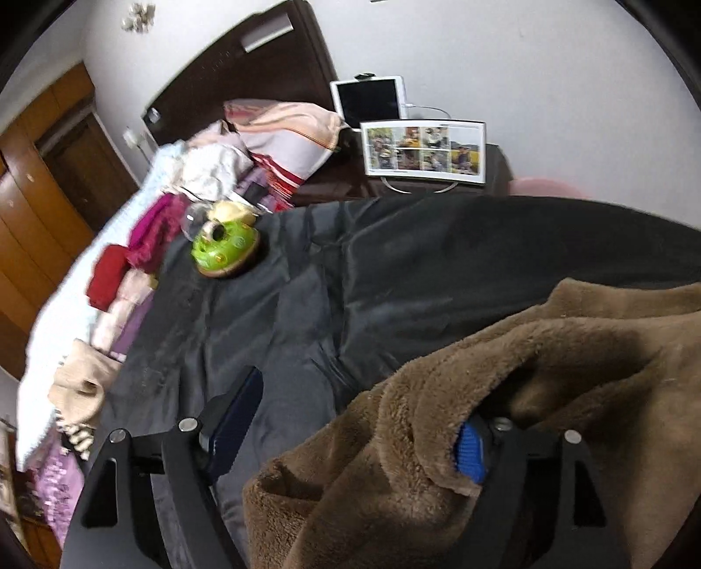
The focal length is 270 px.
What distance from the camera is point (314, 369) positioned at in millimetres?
163

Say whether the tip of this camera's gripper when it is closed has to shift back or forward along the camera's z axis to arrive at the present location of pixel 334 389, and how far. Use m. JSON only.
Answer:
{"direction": "forward", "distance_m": 0.022}

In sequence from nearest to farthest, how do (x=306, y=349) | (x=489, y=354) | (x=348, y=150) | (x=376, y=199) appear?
(x=489, y=354) → (x=306, y=349) → (x=376, y=199) → (x=348, y=150)

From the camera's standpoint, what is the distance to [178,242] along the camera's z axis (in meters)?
0.327

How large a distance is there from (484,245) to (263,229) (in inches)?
8.43

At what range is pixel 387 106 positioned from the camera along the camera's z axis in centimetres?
55.3

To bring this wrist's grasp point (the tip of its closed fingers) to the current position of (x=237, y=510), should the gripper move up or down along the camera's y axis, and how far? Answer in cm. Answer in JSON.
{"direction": "down", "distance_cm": 9.4}

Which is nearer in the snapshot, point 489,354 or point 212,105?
point 489,354

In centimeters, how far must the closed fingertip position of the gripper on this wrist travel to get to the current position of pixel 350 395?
2.8

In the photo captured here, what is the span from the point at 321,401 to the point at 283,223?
186mm

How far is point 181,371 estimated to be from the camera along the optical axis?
0.615 feet

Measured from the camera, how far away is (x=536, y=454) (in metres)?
0.052

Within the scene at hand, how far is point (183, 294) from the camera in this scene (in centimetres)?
24.7

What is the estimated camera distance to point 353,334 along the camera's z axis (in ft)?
0.559

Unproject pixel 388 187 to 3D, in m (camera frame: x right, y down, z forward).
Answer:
(0.101, -0.260, 0.591)

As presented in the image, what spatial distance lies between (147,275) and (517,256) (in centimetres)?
94.9

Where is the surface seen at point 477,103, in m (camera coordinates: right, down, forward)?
(0.375, -0.555, 0.548)

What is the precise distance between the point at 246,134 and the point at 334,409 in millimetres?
1117

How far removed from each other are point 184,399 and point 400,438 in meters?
0.171

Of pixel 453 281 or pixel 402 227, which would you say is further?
pixel 402 227

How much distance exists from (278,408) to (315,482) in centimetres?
5.6

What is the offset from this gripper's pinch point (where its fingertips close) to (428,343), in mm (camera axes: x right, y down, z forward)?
(49, -8, 23)

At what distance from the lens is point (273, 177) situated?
0.771m

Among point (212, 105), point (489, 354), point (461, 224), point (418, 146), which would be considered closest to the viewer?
point (489, 354)

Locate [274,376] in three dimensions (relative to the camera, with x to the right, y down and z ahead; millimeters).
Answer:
(-46, 51, 167)

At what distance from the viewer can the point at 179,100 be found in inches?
40.26
